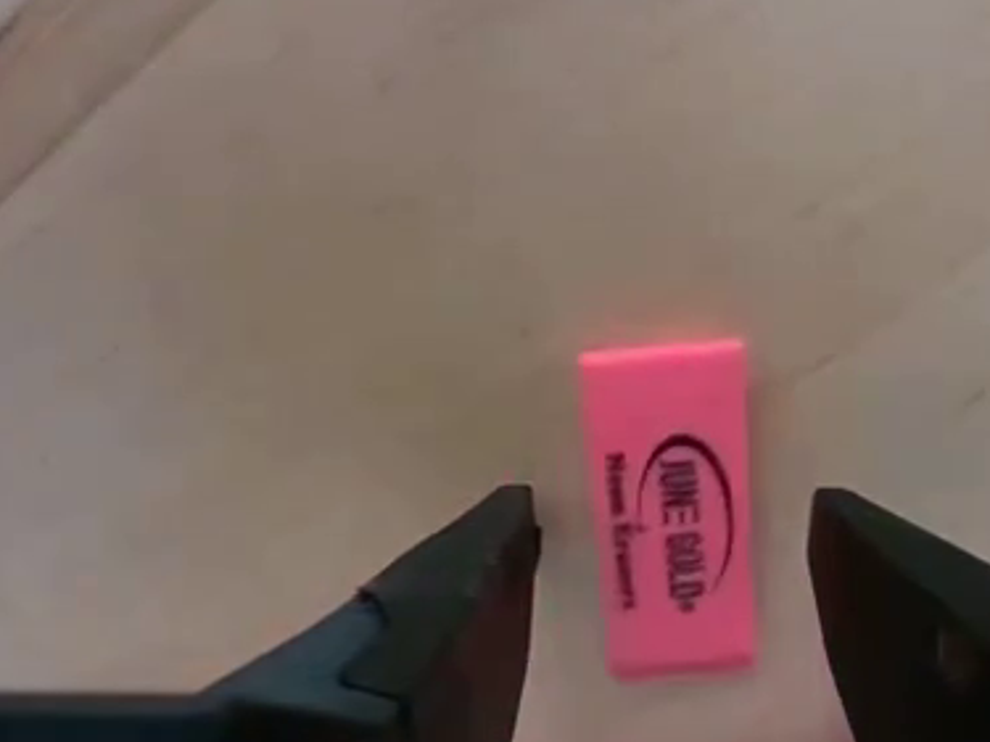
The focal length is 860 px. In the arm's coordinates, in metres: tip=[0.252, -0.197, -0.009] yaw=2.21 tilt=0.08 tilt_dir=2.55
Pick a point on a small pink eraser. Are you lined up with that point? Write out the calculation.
Small pink eraser: at (671, 508)
Where the gripper would land: (689, 531)
Offset right in the image ~ -0.003 m
Offset up in the image ~ 0.003 m
Image right, in the arm's axes = (cos(yaw), sin(yaw)) = (cos(2.21), sin(2.21)) = (-0.597, 0.803)
Image up, in the arm's axes = (-sin(yaw), cos(yaw)) = (-0.803, -0.597)
Move = offset right * image right + offset up * image up = -0.003 * (-0.597, 0.803) + 0.003 * (-0.803, -0.597) = (-0.001, -0.004) m
Goal = tip + move = (0.252, -0.197) + (-0.001, -0.004) = (0.251, -0.201) m
Length of the move = sqrt((-0.001)**2 + (-0.004)**2) = 0.004 m
Lined up (within 0.02 m)? 0.004 < 0.02, so yes
